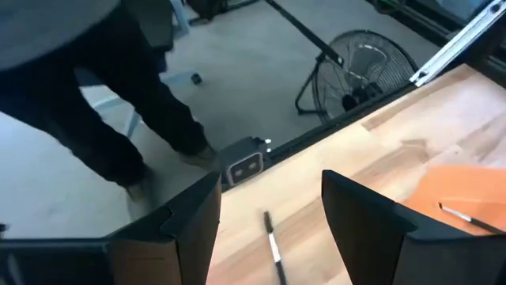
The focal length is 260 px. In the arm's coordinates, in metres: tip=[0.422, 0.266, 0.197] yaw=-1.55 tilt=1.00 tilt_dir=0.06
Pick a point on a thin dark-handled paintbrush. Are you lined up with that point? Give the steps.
Thin dark-handled paintbrush: at (267, 221)
Going straight down, the gripper lands at: (273, 272)
Gap right in the image ≈ -0.005 m
Gap up in the image ≈ 0.053 m
Image right, in the arm's axes = (cos(yaw), sin(yaw)) = (cos(-1.55), sin(-1.55)) = (0.021, -1.000)
Image up, in the arm's axes = (-sin(yaw), cos(yaw)) = (1.000, 0.021)
Move = gap right × image right + gap up × image up = -0.005 × (0.021, -1.000) + 0.053 × (1.000, 0.021) = (0.053, 0.006) m
Goal = tip + move = (0.422, 0.266) + (0.053, 0.006) = (0.475, 0.272) m
Distance to move = √(0.053² + 0.006²) = 0.053 m
Lined up (within 0.02 m)? 0.053 ≥ 0.02, so no
